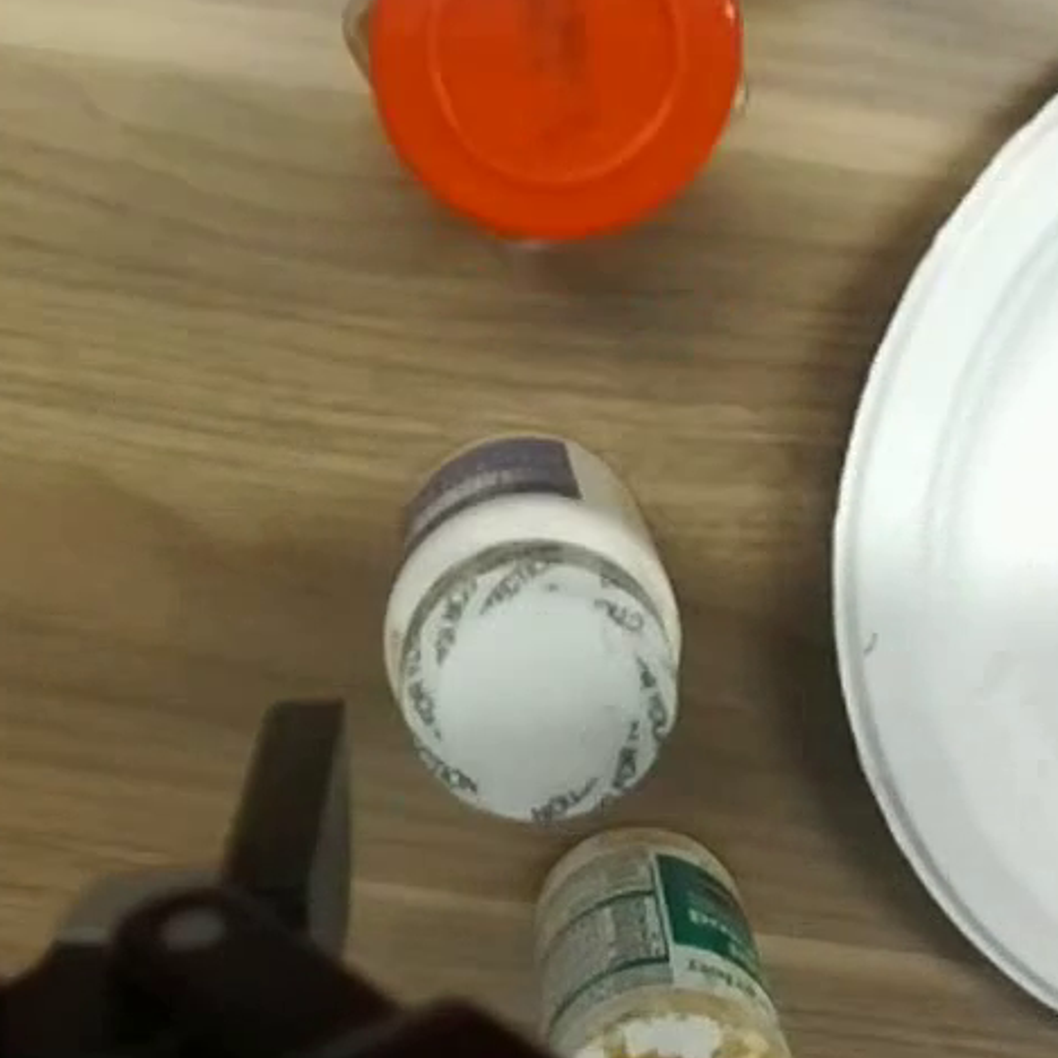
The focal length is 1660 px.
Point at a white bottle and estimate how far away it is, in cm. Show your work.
Location: (532, 606)
Edges: (385, 629), (679, 629)
Size in the image = 679 - 385 = 294 px
Actual size ≈ 4.3 cm
Depth = focal length * actual size / size in the image = 1660 * 4.3 / 294 = 24.3 cm
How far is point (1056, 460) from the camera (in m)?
0.31
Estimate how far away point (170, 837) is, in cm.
33.2
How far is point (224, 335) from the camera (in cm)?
30.8
